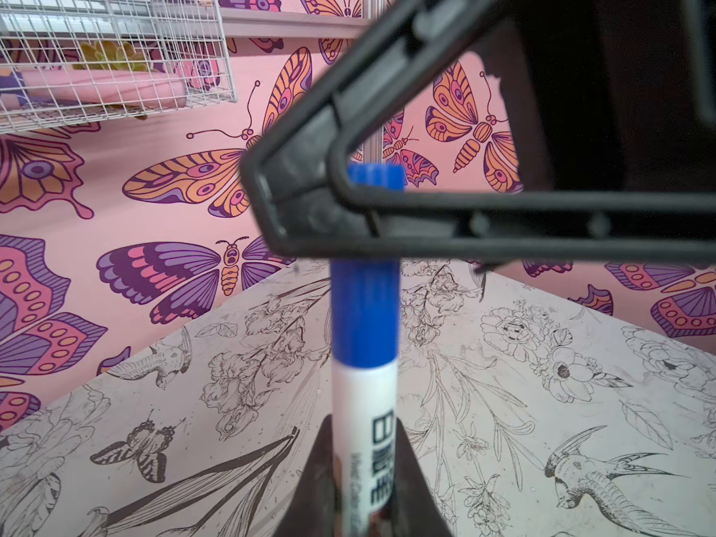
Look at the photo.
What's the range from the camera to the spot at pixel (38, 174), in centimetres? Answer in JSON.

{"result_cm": 34.0}

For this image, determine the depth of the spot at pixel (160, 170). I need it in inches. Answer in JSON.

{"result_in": 16.8}

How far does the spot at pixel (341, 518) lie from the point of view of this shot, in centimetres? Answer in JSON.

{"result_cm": 6.9}

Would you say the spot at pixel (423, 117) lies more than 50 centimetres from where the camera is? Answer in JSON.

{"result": true}

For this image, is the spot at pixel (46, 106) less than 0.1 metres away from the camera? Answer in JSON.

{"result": false}

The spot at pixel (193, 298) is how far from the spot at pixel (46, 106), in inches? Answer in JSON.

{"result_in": 13.9}

